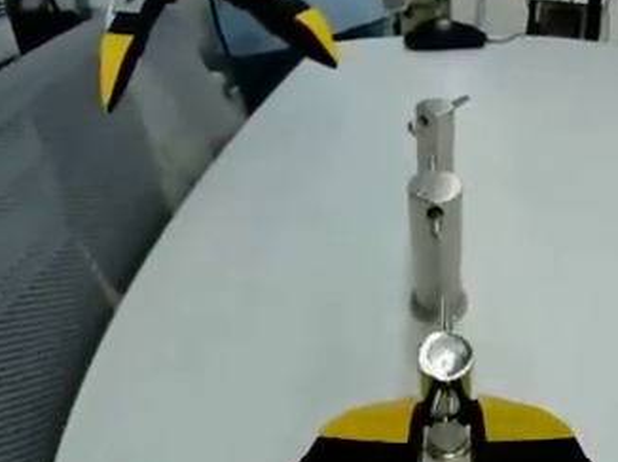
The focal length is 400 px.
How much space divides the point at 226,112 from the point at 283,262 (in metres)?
0.218

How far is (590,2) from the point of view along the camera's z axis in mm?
624

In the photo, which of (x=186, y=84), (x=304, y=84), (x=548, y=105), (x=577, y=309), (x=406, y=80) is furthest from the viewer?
(x=304, y=84)

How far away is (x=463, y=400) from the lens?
0.324 feet

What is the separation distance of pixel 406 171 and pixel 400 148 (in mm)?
32

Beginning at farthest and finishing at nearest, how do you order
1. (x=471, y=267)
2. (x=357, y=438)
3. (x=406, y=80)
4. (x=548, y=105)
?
(x=406, y=80) → (x=548, y=105) → (x=471, y=267) → (x=357, y=438)

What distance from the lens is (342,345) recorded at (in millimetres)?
168

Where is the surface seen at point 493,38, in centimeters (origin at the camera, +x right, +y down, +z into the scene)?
(24.3, -27.6, 47.4)

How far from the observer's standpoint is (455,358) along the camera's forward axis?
92 mm

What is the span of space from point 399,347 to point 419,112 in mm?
109

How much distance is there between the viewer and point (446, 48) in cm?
45.8

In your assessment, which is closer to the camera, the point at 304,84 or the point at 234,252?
the point at 234,252

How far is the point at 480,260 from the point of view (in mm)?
184

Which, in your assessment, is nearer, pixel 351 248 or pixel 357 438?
pixel 357 438

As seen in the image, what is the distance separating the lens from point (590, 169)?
0.218 metres

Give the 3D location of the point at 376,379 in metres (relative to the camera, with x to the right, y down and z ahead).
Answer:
(0.024, 0.059, 0.151)

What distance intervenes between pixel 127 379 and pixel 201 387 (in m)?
0.046

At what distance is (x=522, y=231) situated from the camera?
191 mm

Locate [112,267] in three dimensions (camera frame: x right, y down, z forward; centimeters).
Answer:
(-13.7, 2.5, 25.2)

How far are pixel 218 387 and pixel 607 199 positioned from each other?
237 millimetres

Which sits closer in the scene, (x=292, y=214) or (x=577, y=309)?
(x=577, y=309)

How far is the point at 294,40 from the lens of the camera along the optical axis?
0.846ft

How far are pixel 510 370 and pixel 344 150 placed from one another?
0.669 feet
